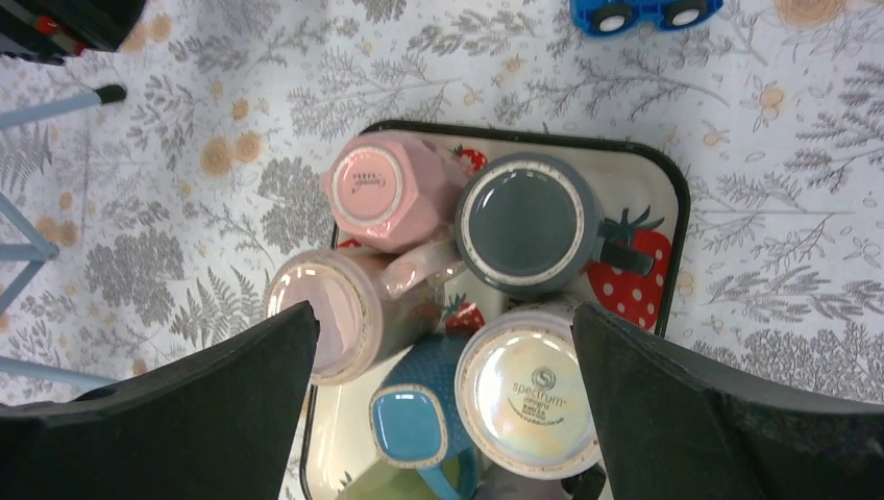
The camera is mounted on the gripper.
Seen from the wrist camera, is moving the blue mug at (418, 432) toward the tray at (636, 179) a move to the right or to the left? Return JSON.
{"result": "right"}
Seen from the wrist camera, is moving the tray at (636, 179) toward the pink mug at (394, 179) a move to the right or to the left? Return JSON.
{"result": "left"}
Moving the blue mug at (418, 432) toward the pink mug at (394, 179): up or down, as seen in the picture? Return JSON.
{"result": "up"}
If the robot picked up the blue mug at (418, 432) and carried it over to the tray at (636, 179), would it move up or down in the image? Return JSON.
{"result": "up"}
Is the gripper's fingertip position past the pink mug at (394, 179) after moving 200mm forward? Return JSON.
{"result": true}
